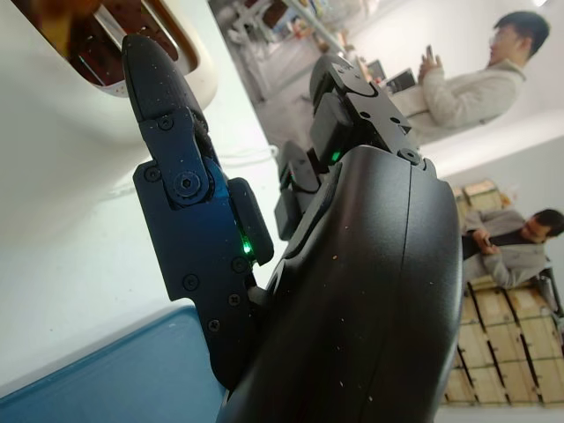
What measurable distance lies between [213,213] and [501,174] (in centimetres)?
373.8

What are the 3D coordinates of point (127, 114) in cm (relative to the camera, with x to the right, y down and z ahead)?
(-6.0, -3.9, 11.0)

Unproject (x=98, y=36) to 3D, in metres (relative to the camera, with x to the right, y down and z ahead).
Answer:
(-0.084, -0.082, 0.125)

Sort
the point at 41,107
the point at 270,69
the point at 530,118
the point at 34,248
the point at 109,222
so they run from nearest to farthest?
the point at 41,107
the point at 34,248
the point at 109,222
the point at 270,69
the point at 530,118

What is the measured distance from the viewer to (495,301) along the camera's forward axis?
8.641 feet

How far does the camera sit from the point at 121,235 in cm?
25.6

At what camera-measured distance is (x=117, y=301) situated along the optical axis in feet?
0.776

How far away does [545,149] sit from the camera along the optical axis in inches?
101.33

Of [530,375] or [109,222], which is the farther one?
[530,375]

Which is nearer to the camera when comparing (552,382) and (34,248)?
(34,248)

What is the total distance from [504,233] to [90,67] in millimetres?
3076

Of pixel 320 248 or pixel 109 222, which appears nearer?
pixel 320 248

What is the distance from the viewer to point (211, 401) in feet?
0.884

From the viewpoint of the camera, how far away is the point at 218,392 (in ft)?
0.912

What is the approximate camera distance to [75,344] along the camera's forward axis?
204 mm

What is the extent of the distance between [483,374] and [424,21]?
3675mm

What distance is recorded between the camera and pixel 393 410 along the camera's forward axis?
50 millimetres

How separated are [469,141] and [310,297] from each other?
3.926 m

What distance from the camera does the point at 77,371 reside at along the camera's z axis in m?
0.198

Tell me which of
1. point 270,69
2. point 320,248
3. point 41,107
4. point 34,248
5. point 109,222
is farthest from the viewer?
point 270,69

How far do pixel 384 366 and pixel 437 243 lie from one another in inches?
1.26

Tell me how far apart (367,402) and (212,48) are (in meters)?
0.567

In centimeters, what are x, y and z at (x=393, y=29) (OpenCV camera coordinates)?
(119.6, -176.2, 260.5)
